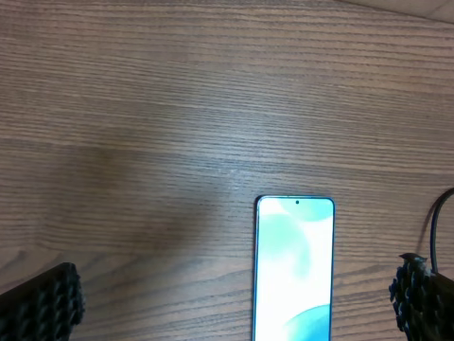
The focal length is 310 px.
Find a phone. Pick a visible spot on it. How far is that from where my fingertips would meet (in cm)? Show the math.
Where the fingertips would meet: at (225, 279), depth ≈ 9.5 cm
Phone: at (294, 218), depth ≈ 28.0 cm
Ahead = object depth - fingertip depth = 28.0 - 9.5 = 18.5 cm
Right of the fingertips ≈ 6.1 cm
Down from the fingertips ≈ 0.9 cm
Total distance = sqrt(ahead^2 + right^2 + down^2) = sqrt(18.5^2 + 6.1^2 + 0.9^2) = 19.5 cm
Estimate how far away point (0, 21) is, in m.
0.246
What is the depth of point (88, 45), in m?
0.258
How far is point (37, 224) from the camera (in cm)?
25.2
